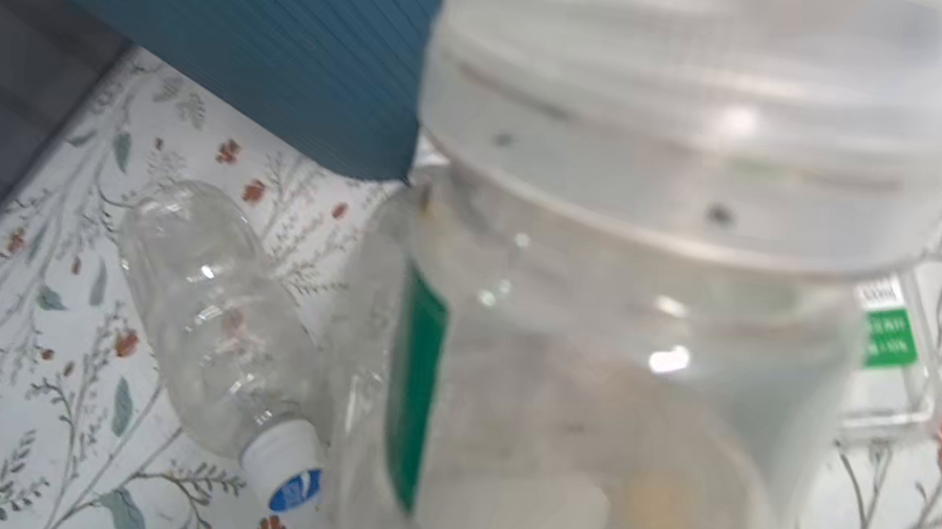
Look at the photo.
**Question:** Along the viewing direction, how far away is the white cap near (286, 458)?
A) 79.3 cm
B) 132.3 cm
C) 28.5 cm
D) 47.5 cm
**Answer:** C)

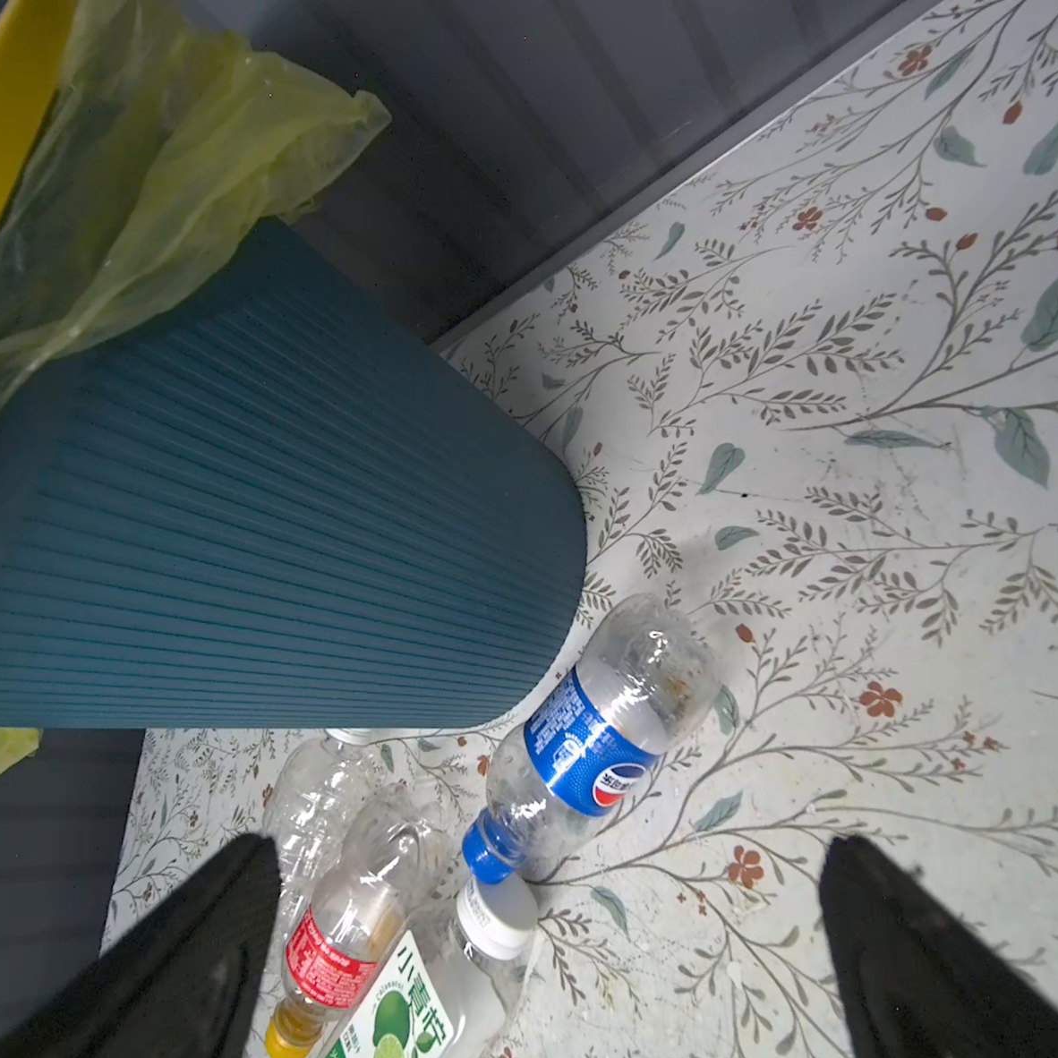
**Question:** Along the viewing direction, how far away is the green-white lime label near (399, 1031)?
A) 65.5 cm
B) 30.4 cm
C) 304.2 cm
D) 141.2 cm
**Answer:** B)

